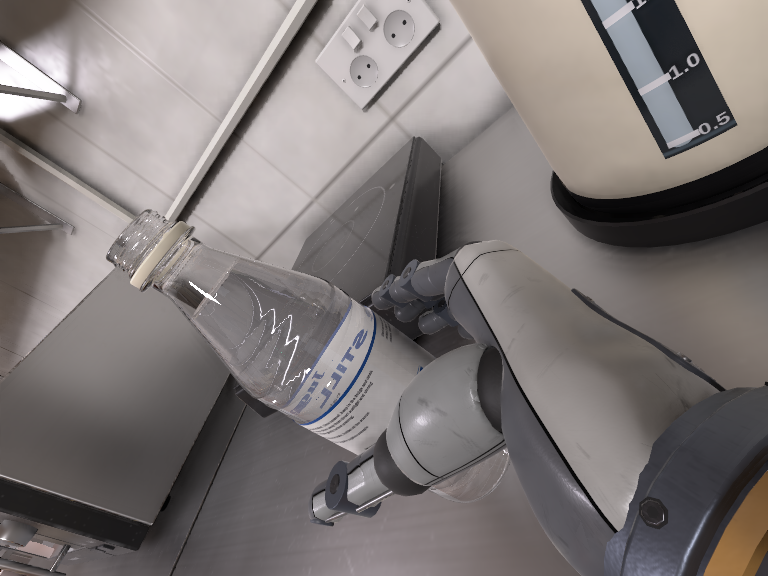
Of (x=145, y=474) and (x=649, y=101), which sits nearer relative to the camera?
(x=649, y=101)

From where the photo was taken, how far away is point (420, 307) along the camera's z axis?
0.220 metres

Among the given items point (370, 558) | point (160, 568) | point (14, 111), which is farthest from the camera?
point (14, 111)

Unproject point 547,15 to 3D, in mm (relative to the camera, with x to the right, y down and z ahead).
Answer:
(72, -119, 164)

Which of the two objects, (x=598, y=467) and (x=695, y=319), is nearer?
(x=598, y=467)

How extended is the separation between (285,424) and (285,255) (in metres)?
0.389

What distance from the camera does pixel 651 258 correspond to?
0.216 m

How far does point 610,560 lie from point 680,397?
0.100 ft

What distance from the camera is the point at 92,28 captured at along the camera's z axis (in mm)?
516

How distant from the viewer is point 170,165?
2.124 ft

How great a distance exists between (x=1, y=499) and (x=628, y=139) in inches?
29.14

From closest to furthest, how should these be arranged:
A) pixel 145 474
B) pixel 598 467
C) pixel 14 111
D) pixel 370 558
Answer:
pixel 598 467 < pixel 370 558 < pixel 145 474 < pixel 14 111

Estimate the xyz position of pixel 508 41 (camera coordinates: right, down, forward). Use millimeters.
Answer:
(62, -123, 186)

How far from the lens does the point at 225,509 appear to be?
435mm

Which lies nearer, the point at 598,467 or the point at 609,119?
the point at 598,467

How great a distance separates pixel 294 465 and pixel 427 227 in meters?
0.283

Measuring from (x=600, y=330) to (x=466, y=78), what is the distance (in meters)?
0.506

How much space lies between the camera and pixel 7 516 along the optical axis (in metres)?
0.478

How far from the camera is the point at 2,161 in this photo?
27.18 inches

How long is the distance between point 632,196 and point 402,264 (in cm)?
17.8

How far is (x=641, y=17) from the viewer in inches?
5.91

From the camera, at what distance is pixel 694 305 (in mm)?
183

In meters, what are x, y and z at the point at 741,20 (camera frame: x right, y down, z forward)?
(0.138, -0.104, 0.145)
